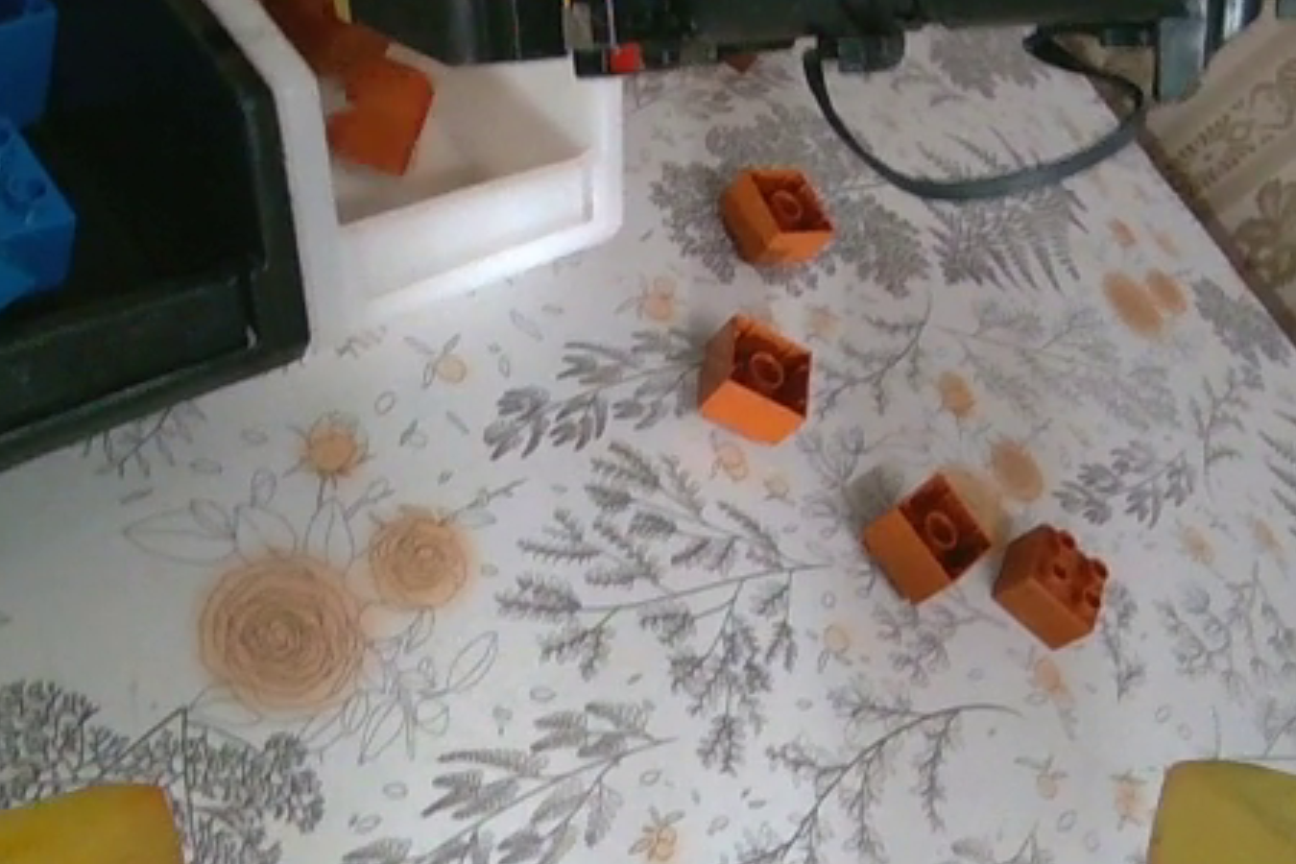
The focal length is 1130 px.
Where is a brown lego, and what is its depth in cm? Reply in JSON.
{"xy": [758, 375], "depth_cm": 37.7}
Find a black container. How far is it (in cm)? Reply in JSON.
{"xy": [156, 136], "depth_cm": 27.5}
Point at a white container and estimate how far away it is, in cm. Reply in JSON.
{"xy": [508, 188], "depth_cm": 32.4}
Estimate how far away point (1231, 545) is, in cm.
50.4
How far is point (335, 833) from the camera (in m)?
0.255
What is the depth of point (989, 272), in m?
0.521
